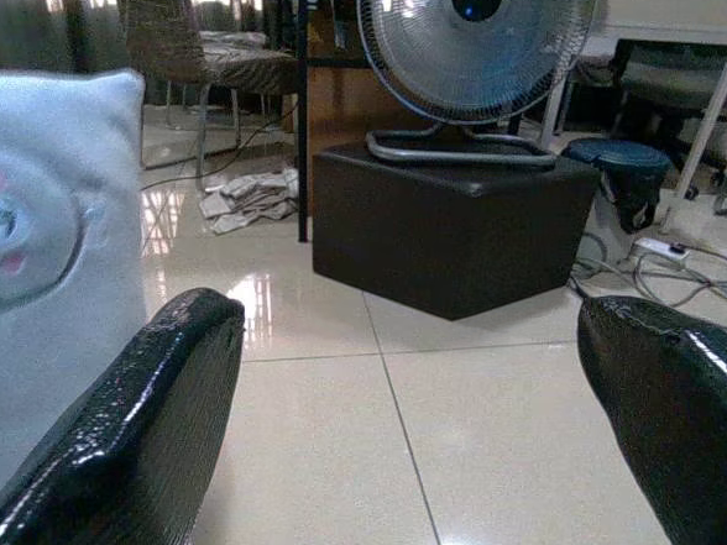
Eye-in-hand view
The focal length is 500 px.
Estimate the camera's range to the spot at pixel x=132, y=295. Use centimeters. 28.8 cm
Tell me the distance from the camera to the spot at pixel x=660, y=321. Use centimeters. 7.9 cm
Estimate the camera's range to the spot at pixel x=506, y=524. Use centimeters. 67.9 cm
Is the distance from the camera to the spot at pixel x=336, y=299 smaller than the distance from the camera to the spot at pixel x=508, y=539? no
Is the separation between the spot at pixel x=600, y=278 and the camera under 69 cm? no
